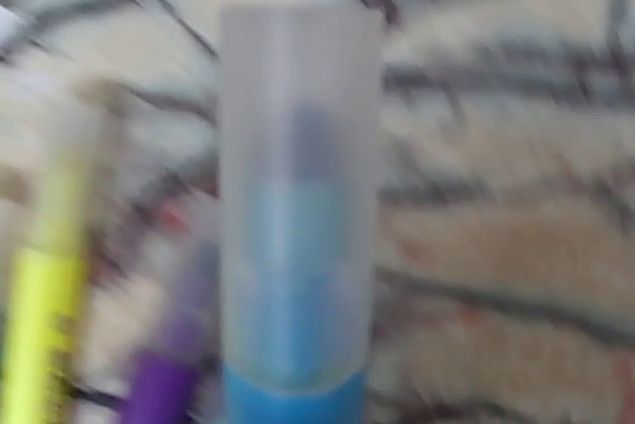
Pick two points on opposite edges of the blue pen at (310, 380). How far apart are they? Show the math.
Physical span ≈ 1.4 cm
Opposite edges: (224, 379), (365, 381)
Span in the image = √((365 - 224)² + (381 - 379)²) = 141 px
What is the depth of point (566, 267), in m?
0.152
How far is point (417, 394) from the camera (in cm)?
15.4
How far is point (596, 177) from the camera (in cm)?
15.2
